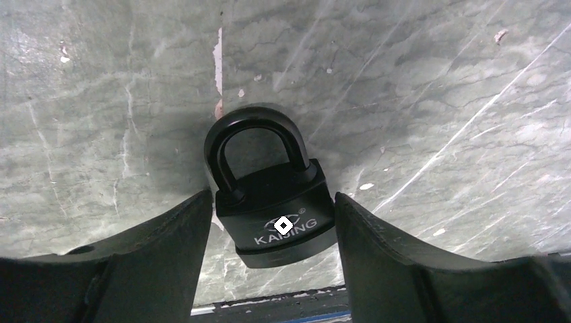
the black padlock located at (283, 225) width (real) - 0.051m
